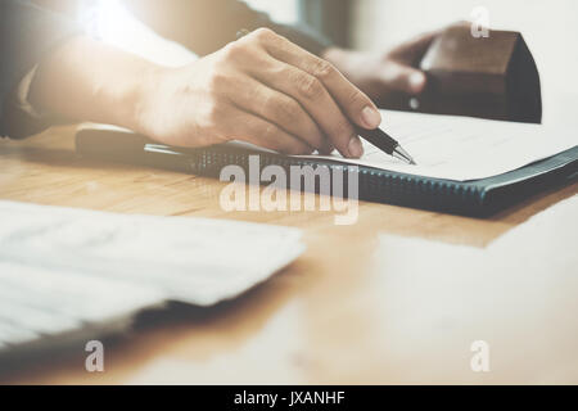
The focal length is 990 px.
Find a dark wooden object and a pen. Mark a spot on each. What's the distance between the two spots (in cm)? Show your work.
Dark wooden object: pixel (479, 77), depth ~ 80.8 cm
Pen: pixel (370, 134), depth ~ 59.0 cm
Gap in the image plane ~ 12.3 cm
Depth gap = 80.8 - 59.0 = 21.8 cm
Straight-line distance = sqrt(gap in the image plane**2 + depth gap**2) = sqrt(12.3**2 + 21.8**2) = 25.0 cm
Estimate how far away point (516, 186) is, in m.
0.55
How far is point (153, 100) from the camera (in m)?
0.66
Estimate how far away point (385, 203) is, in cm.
55.9
